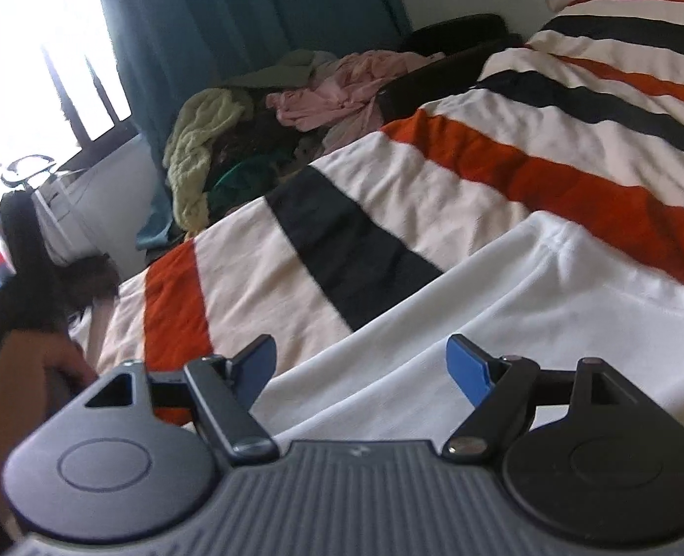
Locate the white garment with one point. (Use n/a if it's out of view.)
(x=528, y=303)
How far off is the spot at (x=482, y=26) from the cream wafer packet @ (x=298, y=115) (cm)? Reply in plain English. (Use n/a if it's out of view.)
n/a
